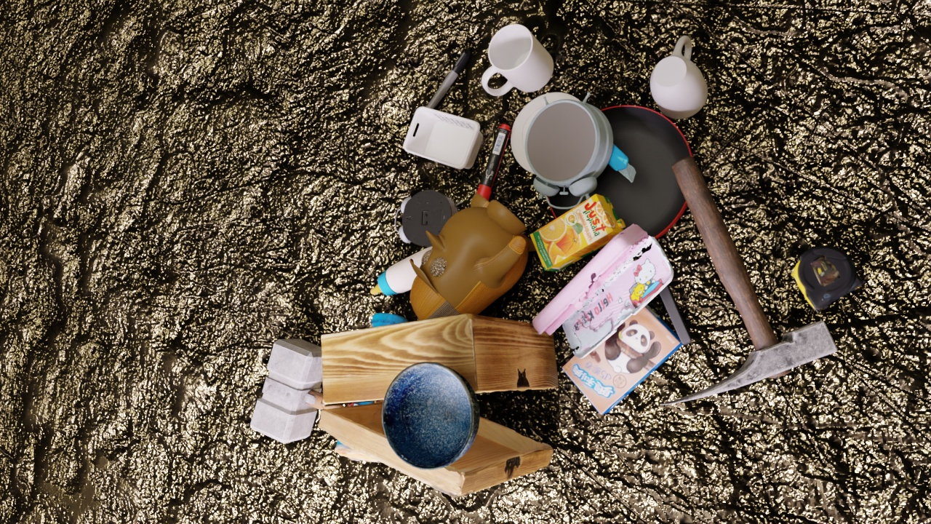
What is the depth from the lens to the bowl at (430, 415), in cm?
74.0
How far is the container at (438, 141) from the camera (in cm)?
111.4
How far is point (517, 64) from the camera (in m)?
1.01
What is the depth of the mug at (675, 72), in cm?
92.5
